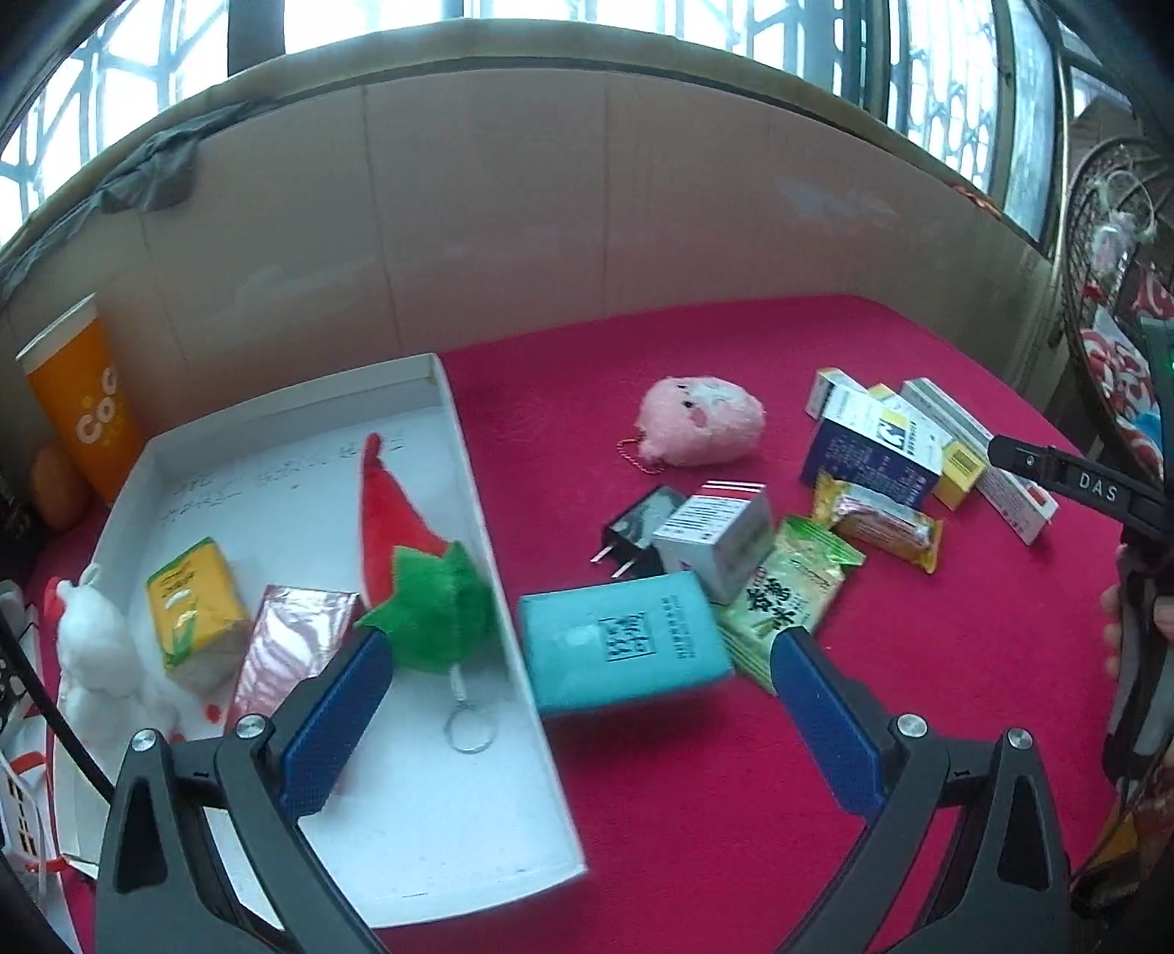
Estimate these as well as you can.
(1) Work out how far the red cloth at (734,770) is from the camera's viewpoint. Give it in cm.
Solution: About 14.5 cm.
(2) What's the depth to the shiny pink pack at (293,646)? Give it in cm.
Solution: About 15.0 cm.
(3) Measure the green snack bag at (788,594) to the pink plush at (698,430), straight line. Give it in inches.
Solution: About 3.9 in.
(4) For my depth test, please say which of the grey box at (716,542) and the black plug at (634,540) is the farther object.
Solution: The black plug.
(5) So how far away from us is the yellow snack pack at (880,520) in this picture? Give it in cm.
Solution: About 20.6 cm.
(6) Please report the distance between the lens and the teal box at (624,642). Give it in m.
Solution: About 0.159 m.
